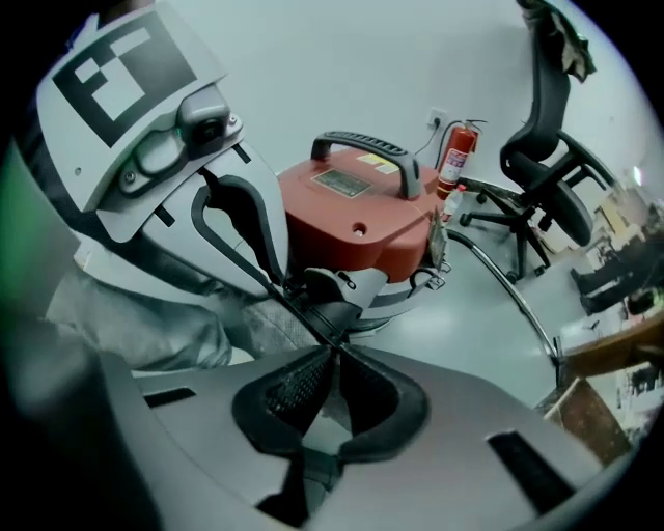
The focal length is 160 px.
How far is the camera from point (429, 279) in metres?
0.191

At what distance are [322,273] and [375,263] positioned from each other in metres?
0.063

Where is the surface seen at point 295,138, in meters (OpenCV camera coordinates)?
(-0.211, -0.679, 0.679)

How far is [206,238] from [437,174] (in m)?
0.298

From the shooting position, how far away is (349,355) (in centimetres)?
10.1

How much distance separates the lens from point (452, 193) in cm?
58.5

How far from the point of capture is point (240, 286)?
109 millimetres

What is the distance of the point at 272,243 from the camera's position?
0.401 feet

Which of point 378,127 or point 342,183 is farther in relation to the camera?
point 378,127

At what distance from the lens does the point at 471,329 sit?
457mm

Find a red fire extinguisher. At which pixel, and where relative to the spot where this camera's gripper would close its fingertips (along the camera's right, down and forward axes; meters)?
(454, 159), offset (0.633, -0.617, 0.497)

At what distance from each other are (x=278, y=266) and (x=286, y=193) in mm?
81

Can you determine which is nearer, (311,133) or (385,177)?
(385,177)

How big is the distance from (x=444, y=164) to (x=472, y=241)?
0.445 meters

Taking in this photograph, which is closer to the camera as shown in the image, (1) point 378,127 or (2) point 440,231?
(2) point 440,231

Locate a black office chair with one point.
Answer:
[538,177]

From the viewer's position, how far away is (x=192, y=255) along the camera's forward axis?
83mm

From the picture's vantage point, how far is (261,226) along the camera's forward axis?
0.115 m

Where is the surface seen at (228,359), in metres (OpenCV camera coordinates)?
(-0.345, 0.300, 0.407)
